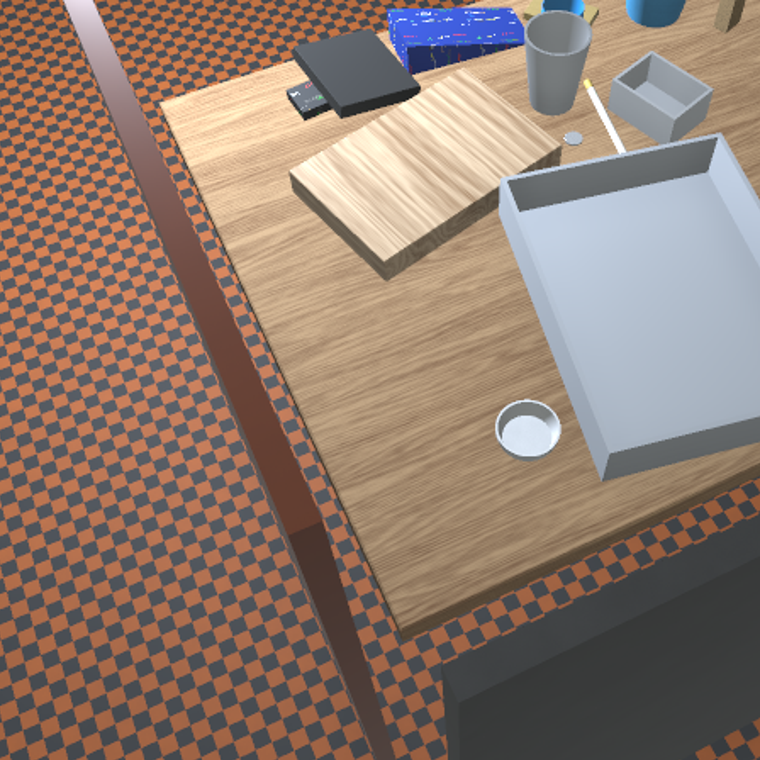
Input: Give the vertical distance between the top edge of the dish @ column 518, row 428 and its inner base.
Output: About 17 mm.
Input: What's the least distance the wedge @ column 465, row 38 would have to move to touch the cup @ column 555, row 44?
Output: About 67 mm.
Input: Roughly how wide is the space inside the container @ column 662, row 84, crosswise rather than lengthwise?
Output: About 56 mm.
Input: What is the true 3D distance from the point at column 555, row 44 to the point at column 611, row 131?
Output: About 109 mm.
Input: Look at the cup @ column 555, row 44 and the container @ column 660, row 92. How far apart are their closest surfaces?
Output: About 32 mm.
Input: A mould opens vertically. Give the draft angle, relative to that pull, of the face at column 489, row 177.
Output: About 90 deg.
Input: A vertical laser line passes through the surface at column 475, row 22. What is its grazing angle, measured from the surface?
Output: About 75 deg.
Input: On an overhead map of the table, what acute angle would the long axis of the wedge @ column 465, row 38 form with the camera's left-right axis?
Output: About 19 deg.
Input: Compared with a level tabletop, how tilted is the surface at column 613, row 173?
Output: About 90 deg.
